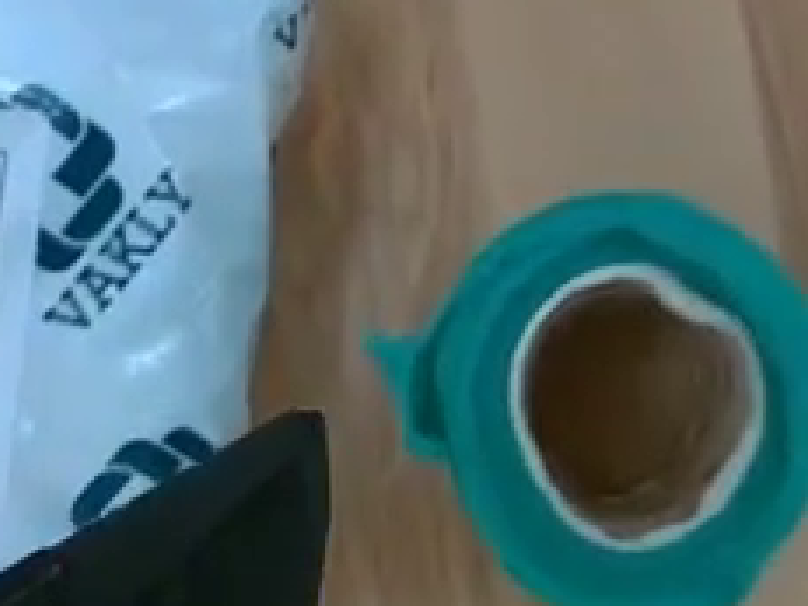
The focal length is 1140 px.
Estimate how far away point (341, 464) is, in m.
0.175
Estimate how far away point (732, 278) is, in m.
0.126
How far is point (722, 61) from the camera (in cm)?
17.9
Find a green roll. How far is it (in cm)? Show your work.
Pixel: (634, 246)
Edges: (495, 239), (765, 565)
Size in the image = √((765 - 495)² + (565 - 239)²) = 423 px
True size ≈ 4.7 cm
Distance from the camera = focal length · true size / size in the image = 1140 · 4.7 / 423 = 12.7 cm
